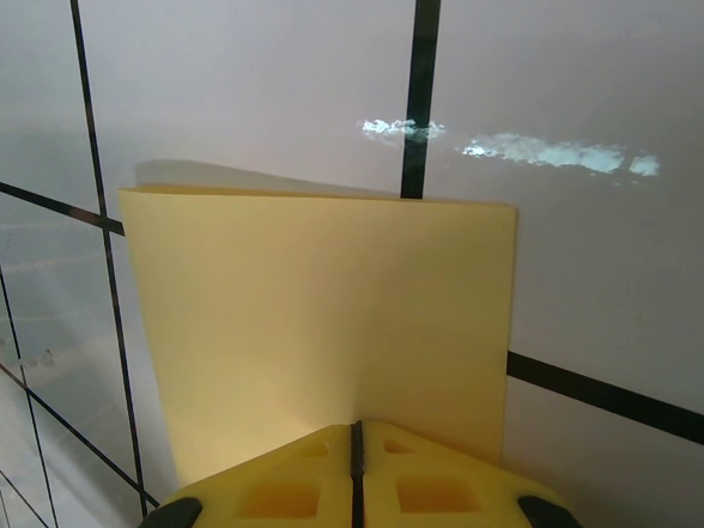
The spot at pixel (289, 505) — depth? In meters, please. 0.070
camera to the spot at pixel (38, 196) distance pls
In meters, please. 0.160
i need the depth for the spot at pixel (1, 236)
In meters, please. 0.192
